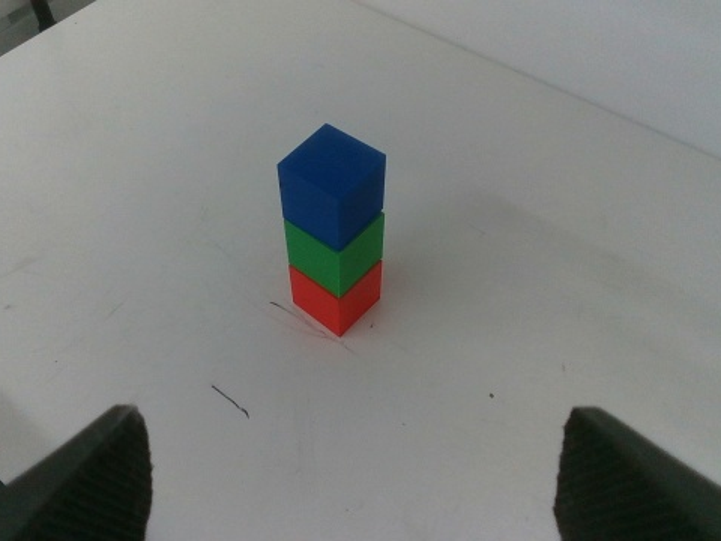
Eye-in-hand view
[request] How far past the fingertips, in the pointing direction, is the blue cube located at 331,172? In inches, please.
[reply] 12.2
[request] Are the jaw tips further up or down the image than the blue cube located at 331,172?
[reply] Down
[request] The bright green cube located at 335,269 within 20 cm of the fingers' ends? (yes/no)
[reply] No
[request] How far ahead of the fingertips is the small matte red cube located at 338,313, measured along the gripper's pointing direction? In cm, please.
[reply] 35.7
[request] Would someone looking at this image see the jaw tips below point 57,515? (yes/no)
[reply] No
